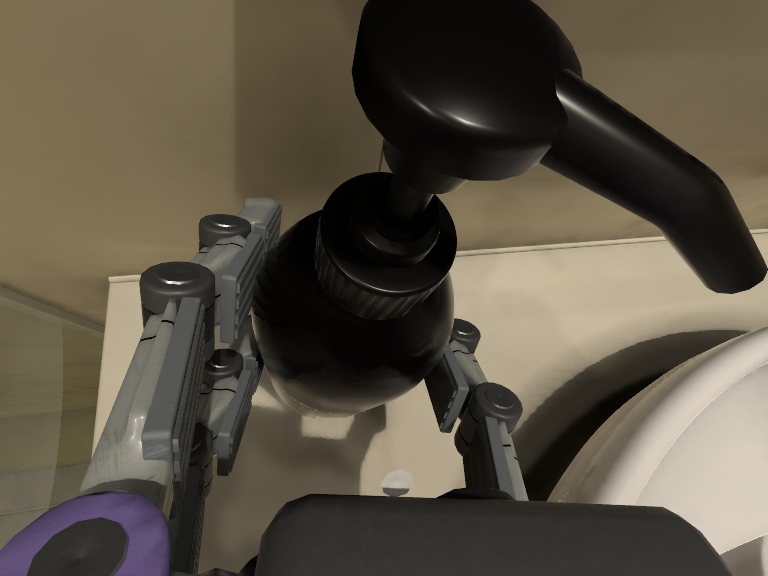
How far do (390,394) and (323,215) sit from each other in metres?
0.056

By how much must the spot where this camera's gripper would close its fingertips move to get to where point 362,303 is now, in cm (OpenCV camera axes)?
(1.1, -0.9, -7.2)

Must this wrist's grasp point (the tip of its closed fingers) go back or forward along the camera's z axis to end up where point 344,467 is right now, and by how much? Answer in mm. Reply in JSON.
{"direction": "forward", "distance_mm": 69}

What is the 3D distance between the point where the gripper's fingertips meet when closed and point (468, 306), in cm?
13.3

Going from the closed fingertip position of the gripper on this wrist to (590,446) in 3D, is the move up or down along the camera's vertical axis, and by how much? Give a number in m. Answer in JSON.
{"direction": "down", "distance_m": 0.068}

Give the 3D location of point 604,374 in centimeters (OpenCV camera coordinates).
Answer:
(15.0, 5.9, 25.8)

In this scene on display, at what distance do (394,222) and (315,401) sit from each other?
0.221 feet

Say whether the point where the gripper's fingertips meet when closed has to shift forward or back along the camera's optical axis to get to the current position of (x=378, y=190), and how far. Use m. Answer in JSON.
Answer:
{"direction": "back", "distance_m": 0.083}

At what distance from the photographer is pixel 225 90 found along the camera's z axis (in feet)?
0.395

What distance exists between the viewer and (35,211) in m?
0.167

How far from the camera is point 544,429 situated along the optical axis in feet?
0.793

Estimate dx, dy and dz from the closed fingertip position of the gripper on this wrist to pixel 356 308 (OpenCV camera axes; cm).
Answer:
(1.0, -0.7, -6.8)

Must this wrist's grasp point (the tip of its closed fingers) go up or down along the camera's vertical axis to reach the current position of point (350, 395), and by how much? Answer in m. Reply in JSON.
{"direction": "down", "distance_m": 0.017}

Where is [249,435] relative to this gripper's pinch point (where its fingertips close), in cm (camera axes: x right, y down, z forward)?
(-6.3, 7.4, 6.9)

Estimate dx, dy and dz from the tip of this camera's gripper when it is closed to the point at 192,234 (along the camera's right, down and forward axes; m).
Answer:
(-0.087, -0.041, 0.050)

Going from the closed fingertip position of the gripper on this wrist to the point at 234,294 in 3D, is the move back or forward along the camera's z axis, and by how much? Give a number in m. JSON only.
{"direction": "back", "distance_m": 0.061}

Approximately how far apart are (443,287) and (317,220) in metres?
0.040

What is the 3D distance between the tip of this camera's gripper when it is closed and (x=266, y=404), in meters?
0.110

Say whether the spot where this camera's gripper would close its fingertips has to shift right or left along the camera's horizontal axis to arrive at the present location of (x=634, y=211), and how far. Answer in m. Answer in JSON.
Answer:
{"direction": "right", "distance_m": 0.046}

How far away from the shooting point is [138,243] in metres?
0.205
